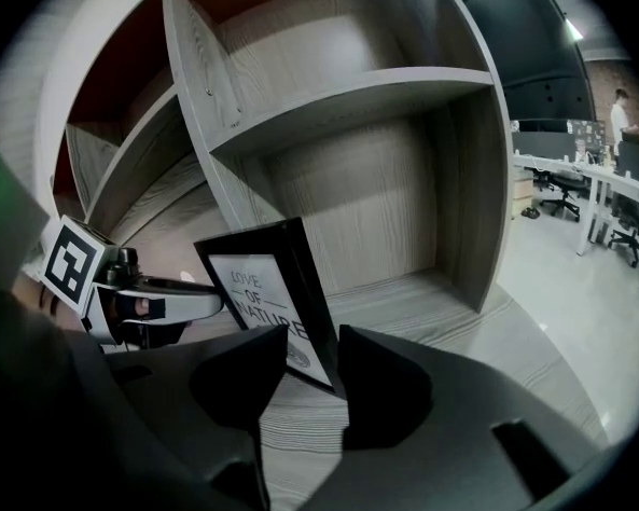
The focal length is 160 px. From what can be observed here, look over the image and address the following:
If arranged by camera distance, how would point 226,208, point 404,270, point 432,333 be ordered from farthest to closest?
point 404,270
point 432,333
point 226,208

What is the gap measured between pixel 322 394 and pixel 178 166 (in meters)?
0.392

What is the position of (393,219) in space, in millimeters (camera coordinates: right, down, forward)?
(120, -57, 244)

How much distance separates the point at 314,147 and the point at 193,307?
242mm

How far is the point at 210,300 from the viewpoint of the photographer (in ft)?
0.478

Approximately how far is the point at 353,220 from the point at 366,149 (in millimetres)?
107

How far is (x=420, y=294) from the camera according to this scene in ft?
0.806

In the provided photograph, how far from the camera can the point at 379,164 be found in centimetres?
20.5

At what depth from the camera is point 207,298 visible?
5.63 inches

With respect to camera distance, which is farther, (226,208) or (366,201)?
(366,201)

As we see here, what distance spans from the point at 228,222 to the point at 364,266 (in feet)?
0.766

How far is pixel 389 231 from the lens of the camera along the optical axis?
25.3 centimetres

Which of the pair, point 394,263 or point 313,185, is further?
point 394,263

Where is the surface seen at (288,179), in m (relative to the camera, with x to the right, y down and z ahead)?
(-0.046, -0.112, 0.222)

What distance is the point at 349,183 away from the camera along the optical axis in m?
0.221

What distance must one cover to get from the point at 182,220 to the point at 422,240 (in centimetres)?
45.3

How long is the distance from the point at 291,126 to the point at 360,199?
146 millimetres

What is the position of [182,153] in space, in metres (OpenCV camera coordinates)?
(-0.210, -0.153, 0.176)

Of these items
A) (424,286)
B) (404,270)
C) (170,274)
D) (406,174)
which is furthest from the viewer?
(170,274)

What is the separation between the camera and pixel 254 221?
0.480 ft

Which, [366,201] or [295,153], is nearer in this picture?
[295,153]

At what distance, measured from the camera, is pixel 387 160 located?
201mm

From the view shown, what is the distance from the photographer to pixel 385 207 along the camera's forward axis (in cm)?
23.5
